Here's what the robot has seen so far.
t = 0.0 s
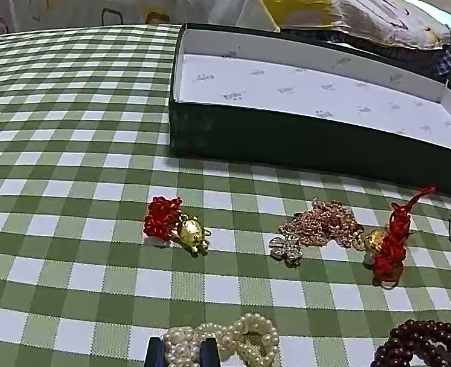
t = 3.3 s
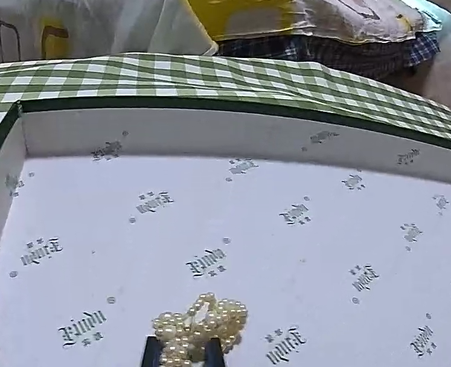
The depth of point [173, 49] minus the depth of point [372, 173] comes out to 147 millimetres.
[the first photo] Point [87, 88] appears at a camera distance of 295 millimetres.
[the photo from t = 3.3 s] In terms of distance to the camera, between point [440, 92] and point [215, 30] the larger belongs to point [440, 92].
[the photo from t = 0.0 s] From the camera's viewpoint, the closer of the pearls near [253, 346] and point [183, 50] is the pearls near [253, 346].
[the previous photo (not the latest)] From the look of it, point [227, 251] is 169 millimetres from the camera.
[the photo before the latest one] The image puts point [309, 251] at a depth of 177 millimetres.
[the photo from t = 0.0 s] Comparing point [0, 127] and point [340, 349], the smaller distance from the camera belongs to point [340, 349].
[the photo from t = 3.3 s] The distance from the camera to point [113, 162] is 196 millimetres.
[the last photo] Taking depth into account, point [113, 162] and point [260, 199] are 81 millimetres apart.
